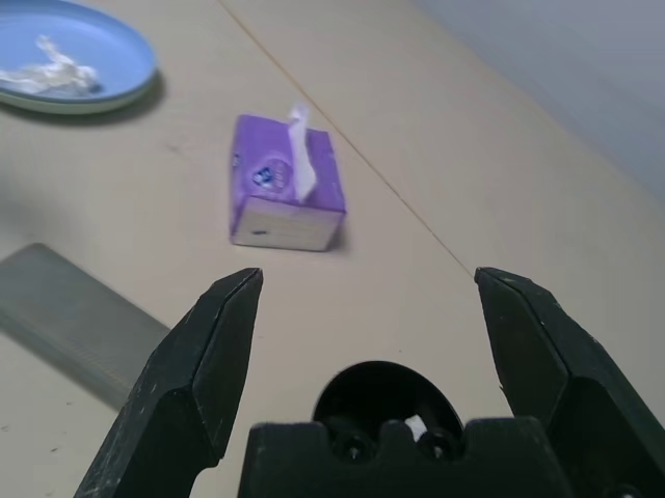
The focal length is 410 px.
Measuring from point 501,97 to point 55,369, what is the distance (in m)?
0.950

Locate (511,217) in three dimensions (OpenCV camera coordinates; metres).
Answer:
(0.264, -0.046, 0.593)

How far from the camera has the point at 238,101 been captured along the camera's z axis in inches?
20.83

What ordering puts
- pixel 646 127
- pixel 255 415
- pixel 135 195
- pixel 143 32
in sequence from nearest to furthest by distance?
pixel 255 415 → pixel 135 195 → pixel 143 32 → pixel 646 127

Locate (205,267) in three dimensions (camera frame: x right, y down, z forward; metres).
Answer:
(-0.108, 0.016, 0.354)

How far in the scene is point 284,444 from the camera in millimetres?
61

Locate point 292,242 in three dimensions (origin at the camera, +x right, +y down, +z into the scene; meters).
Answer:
(-0.036, -0.006, 0.393)

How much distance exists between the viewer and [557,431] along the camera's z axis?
0.084m

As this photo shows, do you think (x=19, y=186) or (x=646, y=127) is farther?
(x=646, y=127)

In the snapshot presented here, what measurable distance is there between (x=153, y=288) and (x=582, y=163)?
85.5 centimetres

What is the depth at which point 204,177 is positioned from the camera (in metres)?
0.421

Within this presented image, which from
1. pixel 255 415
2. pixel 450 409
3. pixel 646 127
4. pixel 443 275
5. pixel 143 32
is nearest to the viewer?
pixel 450 409

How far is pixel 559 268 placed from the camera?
1.819 ft

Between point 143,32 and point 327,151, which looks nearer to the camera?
point 327,151

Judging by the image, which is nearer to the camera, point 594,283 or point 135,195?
point 135,195

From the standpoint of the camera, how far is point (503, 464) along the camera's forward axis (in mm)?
57

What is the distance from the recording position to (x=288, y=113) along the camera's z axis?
21.77 inches

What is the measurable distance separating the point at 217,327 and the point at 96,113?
42.8cm

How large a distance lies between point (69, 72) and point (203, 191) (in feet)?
0.555

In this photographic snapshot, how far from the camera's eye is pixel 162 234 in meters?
0.359

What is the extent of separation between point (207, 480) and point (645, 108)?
1.465 meters

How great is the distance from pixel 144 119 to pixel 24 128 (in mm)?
110

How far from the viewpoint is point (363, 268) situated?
16.64 inches
